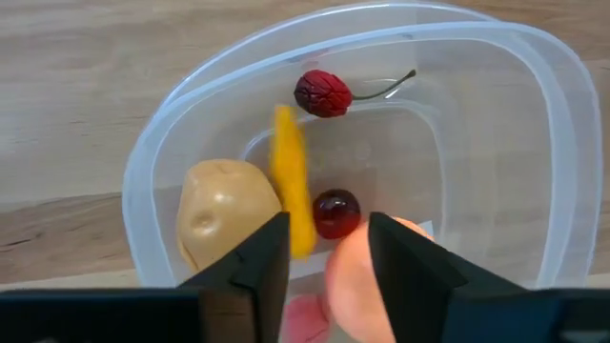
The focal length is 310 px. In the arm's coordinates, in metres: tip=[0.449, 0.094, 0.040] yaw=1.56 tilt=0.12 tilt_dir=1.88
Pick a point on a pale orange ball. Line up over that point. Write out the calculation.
Pale orange ball: at (348, 276)
Spot straight below the gripper: (322, 196)
Gap right in the picture ≈ 0.008 m
Gap up in the picture ≈ -0.027 m
Picture right, in the arm's axes = (cos(yaw), sin(yaw)) = (cos(1.56), sin(1.56)) = (0.011, 1.000)
Picture up, in the arm's axes = (-sin(yaw), cos(yaw)) = (-1.000, 0.011)
Move = gap right × picture right + gap up × picture up = 0.008 × (0.011, 1.000) + (-0.027) × (-1.000, 0.011) = (0.027, 0.008) m
New position = tip + move = (0.449, 0.094) + (0.027, 0.008) = (0.476, 0.102) m
Length of the move = √(0.027² + 0.008²) = 0.028 m
Already lined up (within 0.02 m)? 0.028 ≥ 0.02, so no
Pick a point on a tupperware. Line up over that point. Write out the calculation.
Tupperware: at (152, 162)
Spot straight below the gripper: (322, 196)
Gap right in the picture ≈ -0.077 m
Gap up in the picture ≈ 0.014 m
Picture right, in the arm's axes = (cos(yaw), sin(yaw)) = (cos(1.56), sin(1.56)) = (0.011, 1.000)
Picture up, in the arm's axes = (-sin(yaw), cos(yaw)) = (-1.000, 0.011)
Move = gap right × picture right + gap up × picture up = -0.077 × (0.011, 1.000) + 0.014 × (-1.000, 0.011) = (-0.015, -0.077) m
New position = tip + move = (0.449, 0.094) + (-0.015, -0.077) = (0.434, 0.017) m
Length of the move = √((-0.015)² + (-0.077)²) = 0.078 m
Already lined up (within 0.02 m)? 0.078 ≥ 0.02, so no
